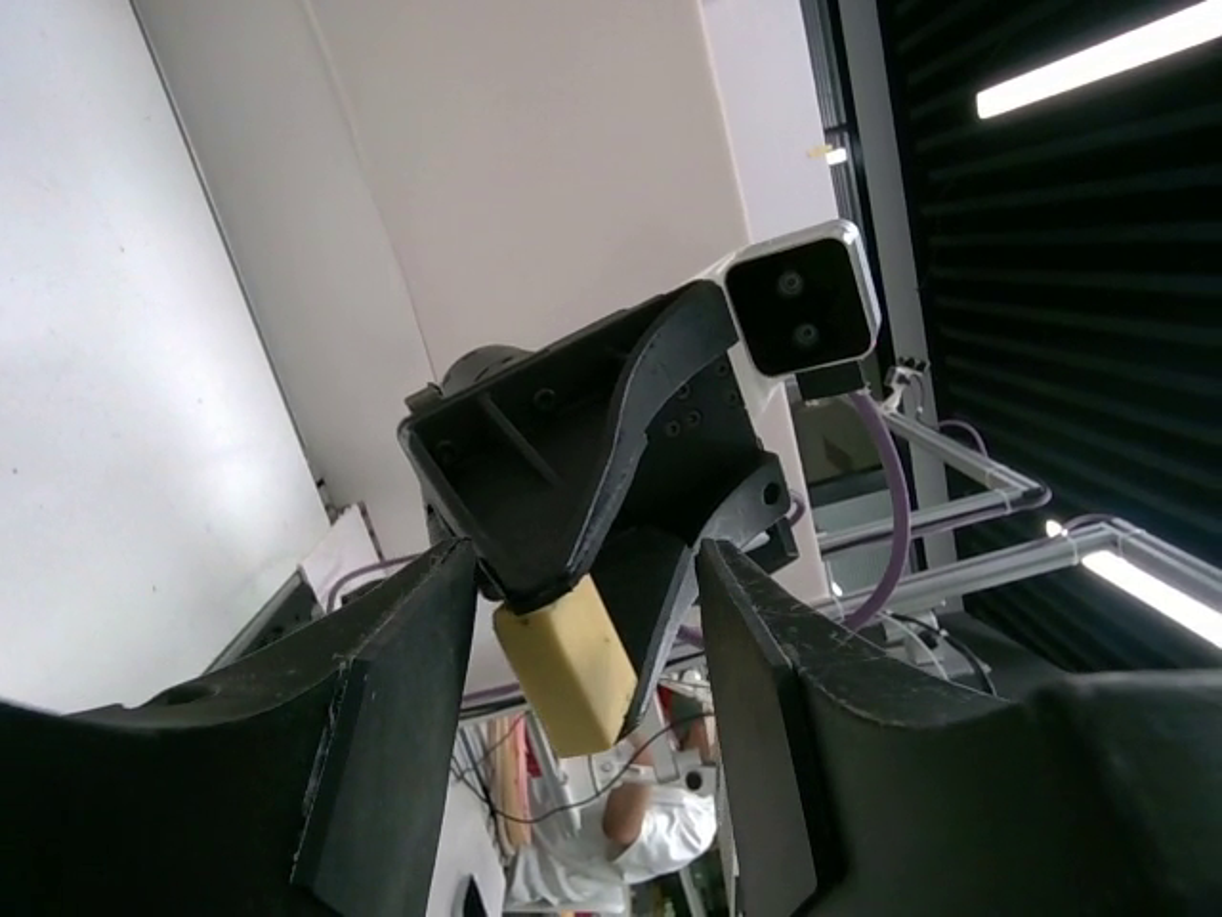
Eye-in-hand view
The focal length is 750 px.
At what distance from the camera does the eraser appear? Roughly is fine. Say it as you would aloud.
Fourteen centimetres
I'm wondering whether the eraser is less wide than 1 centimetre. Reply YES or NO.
NO
